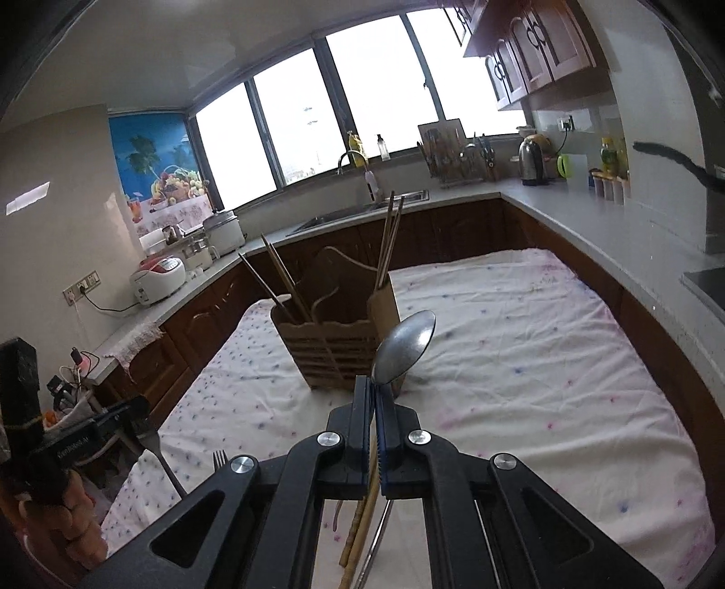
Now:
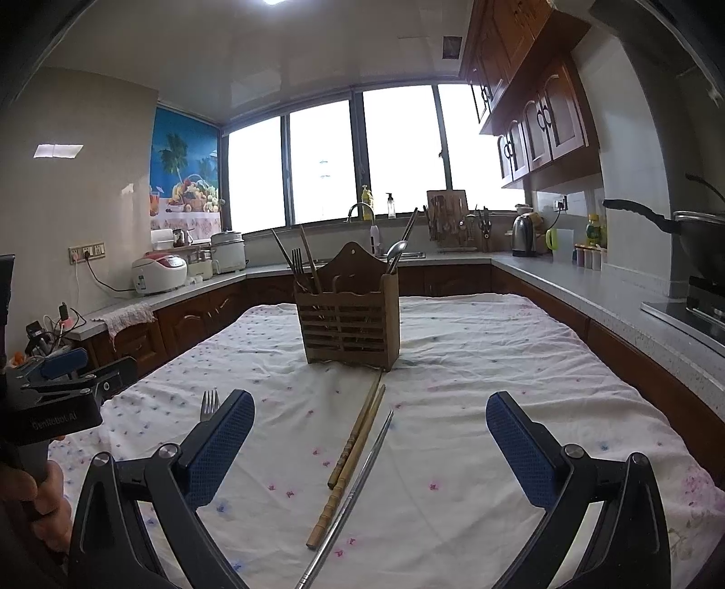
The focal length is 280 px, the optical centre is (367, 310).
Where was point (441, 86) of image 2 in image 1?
[410, 14]
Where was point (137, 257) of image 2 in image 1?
[133, 270]
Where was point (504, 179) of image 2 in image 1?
[500, 102]
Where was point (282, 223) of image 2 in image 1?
[273, 187]
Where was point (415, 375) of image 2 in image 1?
[427, 401]
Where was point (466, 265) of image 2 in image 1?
[474, 202]
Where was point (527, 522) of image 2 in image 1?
out of view
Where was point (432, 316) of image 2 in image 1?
[444, 293]
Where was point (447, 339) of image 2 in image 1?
[462, 333]
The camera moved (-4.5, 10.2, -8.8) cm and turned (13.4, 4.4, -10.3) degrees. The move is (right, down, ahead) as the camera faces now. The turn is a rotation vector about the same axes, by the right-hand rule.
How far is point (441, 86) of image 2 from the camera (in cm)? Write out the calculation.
In image 1: (410, 14)
Lens distortion: too large to triangulate
Depth by eye ~ 169.6 cm
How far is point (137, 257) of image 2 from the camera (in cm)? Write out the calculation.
In image 1: (133, 270)
Lens distortion: too large to triangulate
Depth by eye ~ 124.7 cm
